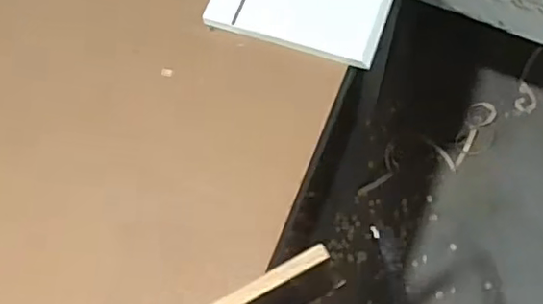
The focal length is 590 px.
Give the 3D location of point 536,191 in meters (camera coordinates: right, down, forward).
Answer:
(0.661, 0.098, 1.471)

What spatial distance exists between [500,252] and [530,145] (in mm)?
300

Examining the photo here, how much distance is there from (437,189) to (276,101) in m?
0.939

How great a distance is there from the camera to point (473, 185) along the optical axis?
1452 millimetres

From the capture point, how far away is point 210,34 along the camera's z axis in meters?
0.678

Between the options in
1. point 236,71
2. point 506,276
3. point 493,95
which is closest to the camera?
point 236,71

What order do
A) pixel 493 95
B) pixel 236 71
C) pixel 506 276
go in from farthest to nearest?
pixel 493 95
pixel 506 276
pixel 236 71

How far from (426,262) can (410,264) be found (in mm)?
36

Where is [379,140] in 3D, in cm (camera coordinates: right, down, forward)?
(27.5, -3.0, 151.2)

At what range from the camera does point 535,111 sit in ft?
4.927

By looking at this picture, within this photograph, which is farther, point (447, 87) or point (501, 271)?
point (447, 87)

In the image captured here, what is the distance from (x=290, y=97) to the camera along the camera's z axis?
59.8 cm

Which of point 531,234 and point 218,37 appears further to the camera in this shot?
point 531,234

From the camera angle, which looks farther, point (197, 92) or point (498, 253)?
point (498, 253)

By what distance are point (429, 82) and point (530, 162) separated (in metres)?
0.323

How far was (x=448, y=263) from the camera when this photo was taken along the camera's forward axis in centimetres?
138.6

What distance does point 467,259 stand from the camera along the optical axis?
138.5 cm

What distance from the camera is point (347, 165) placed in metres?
1.501

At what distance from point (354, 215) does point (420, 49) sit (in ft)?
1.661

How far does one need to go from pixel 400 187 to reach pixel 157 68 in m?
0.920

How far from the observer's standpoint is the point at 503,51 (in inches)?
60.66

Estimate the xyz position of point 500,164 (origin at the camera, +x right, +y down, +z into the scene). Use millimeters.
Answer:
(573, 31, 1478)

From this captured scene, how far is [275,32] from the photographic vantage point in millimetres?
658
